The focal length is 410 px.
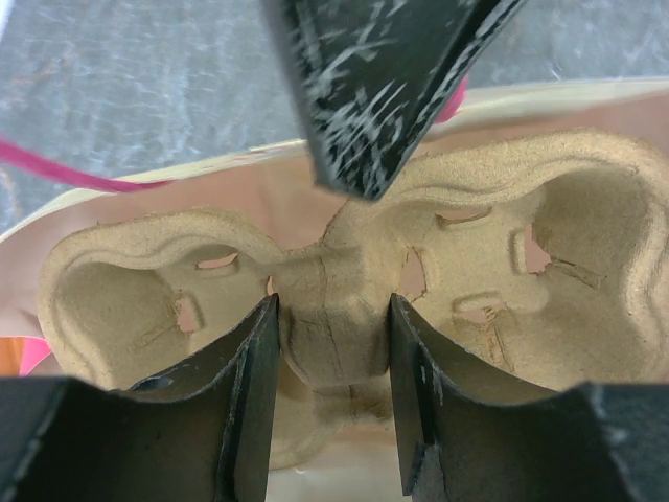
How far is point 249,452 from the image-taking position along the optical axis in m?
0.080

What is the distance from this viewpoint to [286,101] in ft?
1.291

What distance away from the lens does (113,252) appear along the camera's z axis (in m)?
0.134

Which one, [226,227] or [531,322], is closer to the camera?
[226,227]

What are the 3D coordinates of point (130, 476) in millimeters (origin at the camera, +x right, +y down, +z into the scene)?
(-22, 23, 42)

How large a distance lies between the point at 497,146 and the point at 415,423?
0.234 feet

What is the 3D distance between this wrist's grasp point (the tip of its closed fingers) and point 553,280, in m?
0.081

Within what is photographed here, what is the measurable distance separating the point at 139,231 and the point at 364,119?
9.6 centimetres

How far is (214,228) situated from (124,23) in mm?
436

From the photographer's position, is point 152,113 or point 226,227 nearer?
point 226,227

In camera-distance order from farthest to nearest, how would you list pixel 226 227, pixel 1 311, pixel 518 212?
pixel 1 311 → pixel 518 212 → pixel 226 227

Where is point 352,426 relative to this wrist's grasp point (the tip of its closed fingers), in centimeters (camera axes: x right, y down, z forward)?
(0.6, 4.6, 0.4)

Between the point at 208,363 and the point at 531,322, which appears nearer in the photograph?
the point at 208,363

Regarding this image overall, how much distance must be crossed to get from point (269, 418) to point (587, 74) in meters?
0.375

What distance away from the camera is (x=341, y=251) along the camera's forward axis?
12.2 cm

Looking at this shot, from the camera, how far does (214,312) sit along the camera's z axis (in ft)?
0.538

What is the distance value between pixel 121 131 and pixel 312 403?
40.7 centimetres

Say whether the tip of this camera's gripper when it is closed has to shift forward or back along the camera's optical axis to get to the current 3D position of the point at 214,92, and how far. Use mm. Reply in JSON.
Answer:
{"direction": "forward", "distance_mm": 260}

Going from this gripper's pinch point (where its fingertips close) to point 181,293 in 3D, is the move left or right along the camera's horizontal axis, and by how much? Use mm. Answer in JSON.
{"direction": "left", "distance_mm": 62}

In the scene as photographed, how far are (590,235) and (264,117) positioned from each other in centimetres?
33.2

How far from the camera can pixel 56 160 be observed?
17.77 inches

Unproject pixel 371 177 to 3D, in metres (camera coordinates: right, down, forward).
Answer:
(0.005, -0.013, 0.070)

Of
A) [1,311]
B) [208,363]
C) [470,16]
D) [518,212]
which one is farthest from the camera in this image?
[1,311]

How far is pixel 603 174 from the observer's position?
11.2cm

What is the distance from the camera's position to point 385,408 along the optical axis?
143 mm

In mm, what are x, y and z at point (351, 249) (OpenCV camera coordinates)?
(3, -1, 121)

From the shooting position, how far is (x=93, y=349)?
5.86 inches
